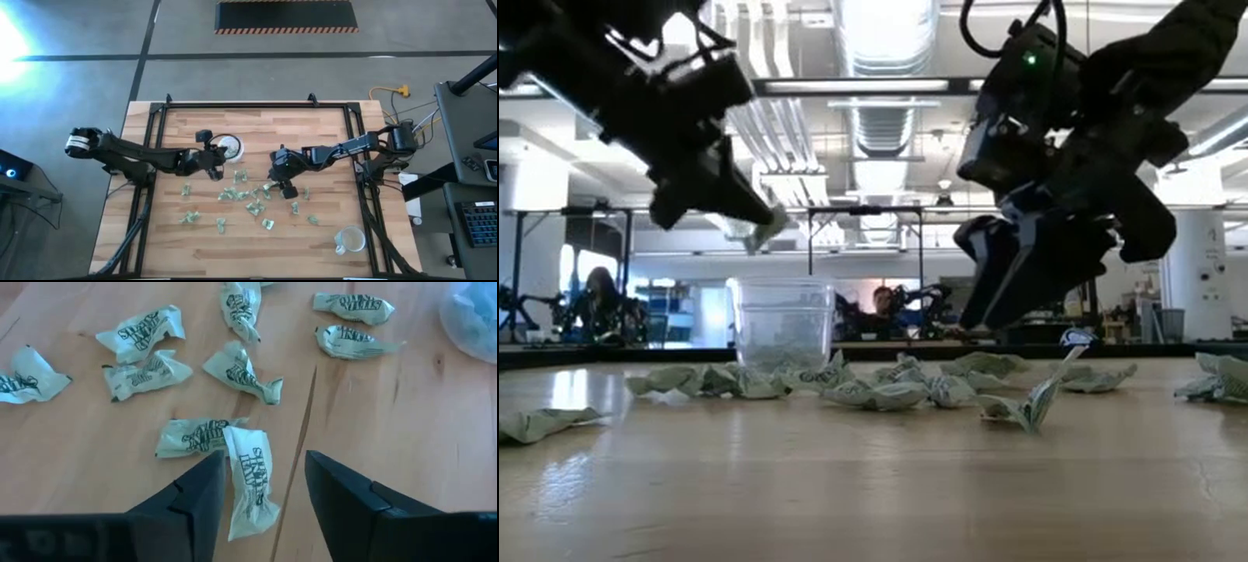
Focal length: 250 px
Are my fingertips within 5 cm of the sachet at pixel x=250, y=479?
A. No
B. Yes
B.
